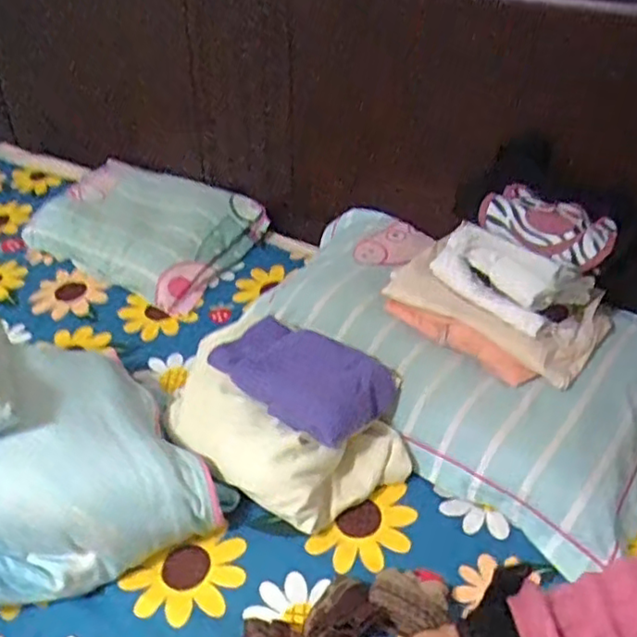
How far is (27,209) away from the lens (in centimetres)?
162.8

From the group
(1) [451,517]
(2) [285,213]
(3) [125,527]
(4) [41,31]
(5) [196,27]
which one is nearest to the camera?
(3) [125,527]

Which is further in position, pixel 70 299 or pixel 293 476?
pixel 70 299

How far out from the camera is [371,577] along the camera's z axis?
0.82 m

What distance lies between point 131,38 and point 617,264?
108.8cm

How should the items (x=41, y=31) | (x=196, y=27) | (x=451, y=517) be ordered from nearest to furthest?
(x=451, y=517)
(x=196, y=27)
(x=41, y=31)

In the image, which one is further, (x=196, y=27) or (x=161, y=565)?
(x=196, y=27)

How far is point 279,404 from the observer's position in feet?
3.08

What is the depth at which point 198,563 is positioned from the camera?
84.8cm

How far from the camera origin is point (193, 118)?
1405mm

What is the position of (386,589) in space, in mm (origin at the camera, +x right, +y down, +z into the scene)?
(80, 320, 757)

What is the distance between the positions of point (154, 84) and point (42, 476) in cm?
96.2

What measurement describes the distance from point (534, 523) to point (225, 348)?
495 mm

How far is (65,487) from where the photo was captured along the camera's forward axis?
2.556ft

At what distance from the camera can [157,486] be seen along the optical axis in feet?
2.66

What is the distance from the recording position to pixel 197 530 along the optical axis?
0.83 m

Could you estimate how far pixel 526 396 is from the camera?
0.91 metres

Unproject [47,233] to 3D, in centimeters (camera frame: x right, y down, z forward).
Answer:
(-61.8, -19.3, 146.3)

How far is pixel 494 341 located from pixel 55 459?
0.61 meters

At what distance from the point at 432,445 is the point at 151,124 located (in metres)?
1.05

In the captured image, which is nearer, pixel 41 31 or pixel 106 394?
pixel 106 394

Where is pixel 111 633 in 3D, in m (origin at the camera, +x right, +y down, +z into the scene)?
(-0.254, 0.387, 0.787)

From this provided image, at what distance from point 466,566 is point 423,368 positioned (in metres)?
0.28
